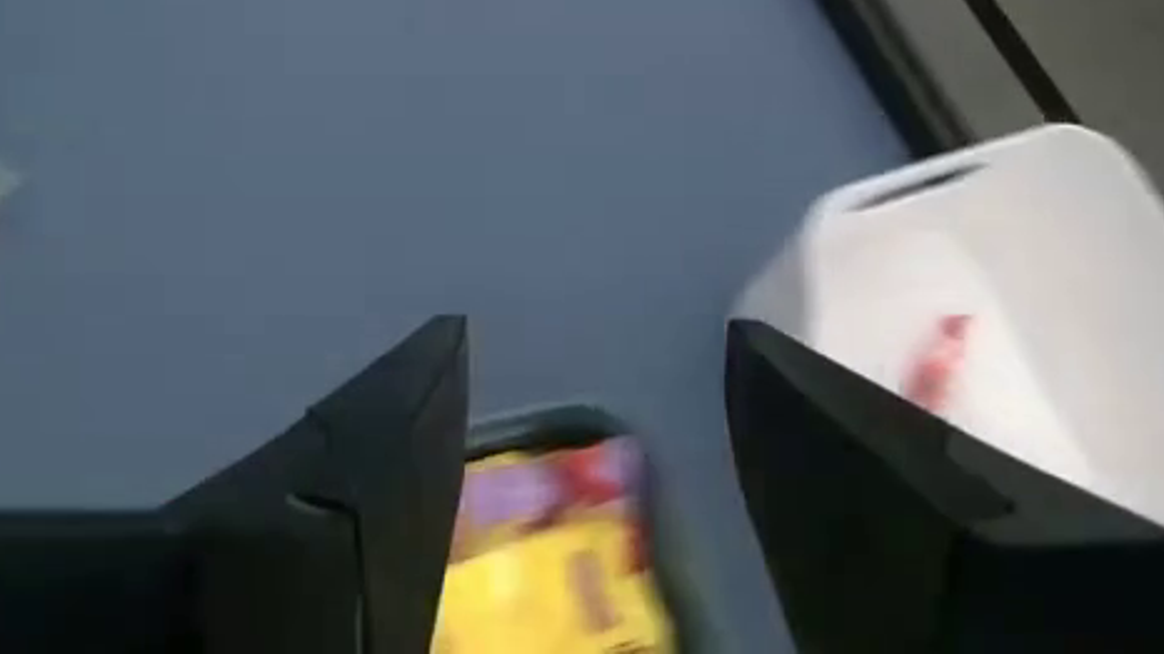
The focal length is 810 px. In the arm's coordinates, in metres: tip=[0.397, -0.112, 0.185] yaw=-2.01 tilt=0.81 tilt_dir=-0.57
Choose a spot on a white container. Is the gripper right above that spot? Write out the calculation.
White container: pixel (1037, 330)
Going straight down, the gripper lands at: (503, 478)
Gap right in the image ~ 0.225 m
Gap up in the image ~ 0.067 m
Image right, in the arm's axes = (cos(yaw), sin(yaw)) = (cos(-2.01), sin(-2.01)) = (-0.425, -0.905)
Image up, in the arm's axes = (-sin(yaw), cos(yaw)) = (0.905, -0.425)
Move = gap right * image right + gap up * image up = 0.225 * (-0.425, -0.905) + 0.067 * (0.905, -0.425) = (-0.035, -0.232) m
Goal = tip + move = (0.397, -0.112) + (-0.035, -0.232) = (0.362, -0.344) m
Length of the move = sqrt((-0.035)**2 + (-0.232)**2) = 0.235 m
Lined up (within 0.02 m)? 0.235 >= 0.02, so no
